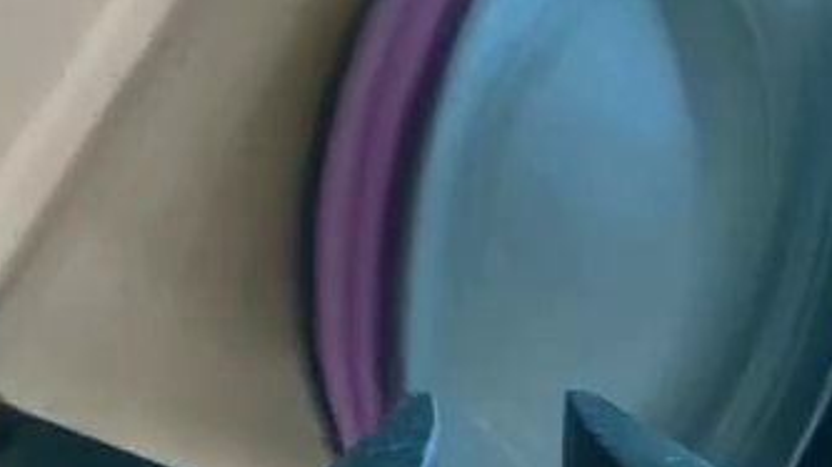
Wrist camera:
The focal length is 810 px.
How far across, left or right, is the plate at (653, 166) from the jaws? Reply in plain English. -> 4.8 centimeters to the right to line up with the plate at (653, 166).
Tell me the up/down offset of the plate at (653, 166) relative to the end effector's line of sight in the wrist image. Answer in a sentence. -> That's 1.1 centimeters up, gripper frame.
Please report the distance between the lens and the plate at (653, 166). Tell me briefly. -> Looks like 21.5 centimeters.
